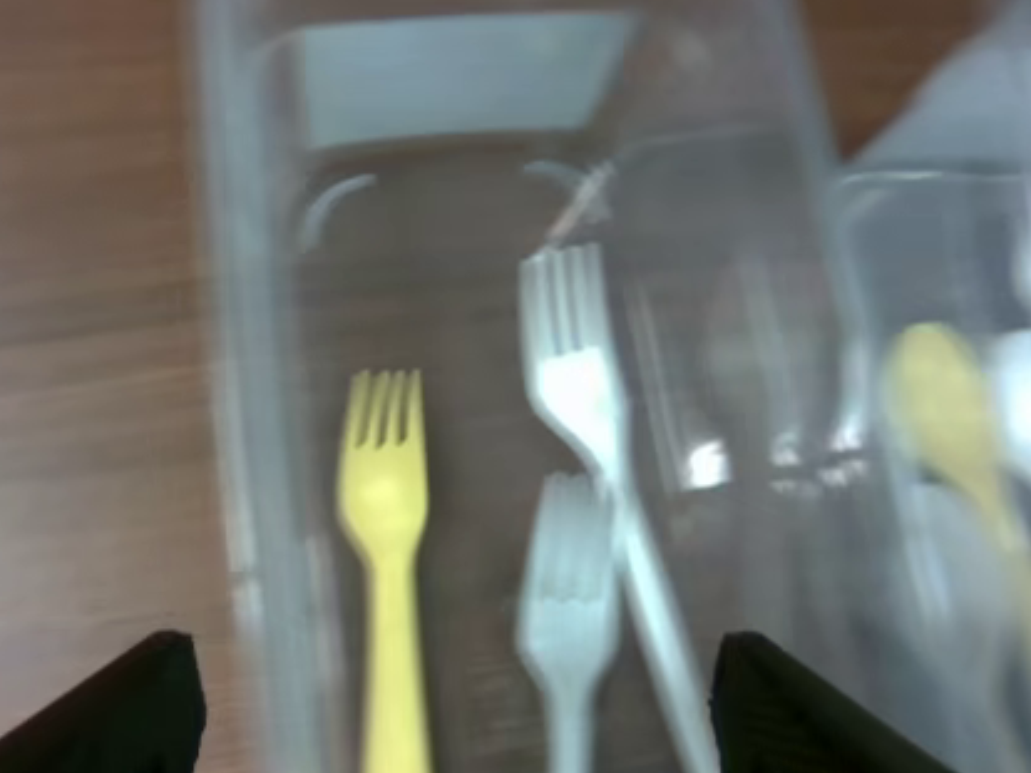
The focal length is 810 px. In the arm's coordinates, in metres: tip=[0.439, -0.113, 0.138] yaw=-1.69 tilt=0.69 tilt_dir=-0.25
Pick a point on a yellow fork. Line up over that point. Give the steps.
Yellow fork: pixel (383, 431)
Where the gripper would land: (407, 613)
Error right in the picture ≈ -0.008 m
Error up in the picture ≈ 0.053 m
Picture right, in the arm's axes = (cos(yaw), sin(yaw)) = (cos(-1.69), sin(-1.69)) = (-0.119, -0.993)
Picture up, in the arm's axes = (-sin(yaw), cos(yaw)) = (0.993, -0.119)
Move = error right × picture right + error up × picture up = -0.008 × (-0.119, -0.993) + 0.053 × (0.993, -0.119) = (0.054, 0.002) m
New position = tip + move = (0.439, -0.113) + (0.054, 0.002) = (0.493, -0.111) m
Distance to move = √(0.054² + 0.002²) = 0.054 m
Lined up before moving (within 0.02 m)? 0.054 ≥ 0.02, so no
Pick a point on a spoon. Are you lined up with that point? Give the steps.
Spoon: pixel (942, 406)
Where the gripper would land: (407, 613)
Error right in the picture ≈ 0.172 m
Error up in the picture ≈ 0.065 m
Picture right, in the arm's axes = (cos(yaw), sin(yaw)) = (cos(-1.69), sin(-1.69)) = (-0.119, -0.993)
Picture up, in the arm's axes = (-sin(yaw), cos(yaw)) = (0.993, -0.119)
Move = error right × picture right + error up × picture up = 0.172 × (-0.119, -0.993) + 0.065 × (0.993, -0.119) = (0.044, -0.179) m
New position = tip + move = (0.439, -0.113) + (0.044, -0.179) = (0.483, -0.292) m
Distance to move = √(0.044² + (-0.179)²) = 0.184 m
Lined up (within 0.02 m)? 0.184 ≥ 0.02, so no
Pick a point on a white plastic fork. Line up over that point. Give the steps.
White plastic fork: pixel (567, 635)
Where the gripper would land: (407, 613)
Error right in the picture ≈ 0.048 m
Error up in the picture ≈ -0.006 m
Picture right, in the arm's axes = (cos(yaw), sin(yaw)) = (cos(-1.69), sin(-1.69)) = (-0.119, -0.993)
Picture up, in the arm's axes = (-sin(yaw), cos(yaw)) = (0.993, -0.119)
Move = error right × picture right + error up × picture up = 0.048 × (-0.119, -0.993) + (-0.006) × (0.993, -0.119) = (-0.012, -0.047) m
New position = tip + move = (0.439, -0.113) + (-0.012, -0.047) = (0.427, -0.160) m
Distance to move = √((-0.012)² + (-0.047)²) = 0.049 m
Lined up before moving (within 0.02 m)? 0.049 ≥ 0.02, so no
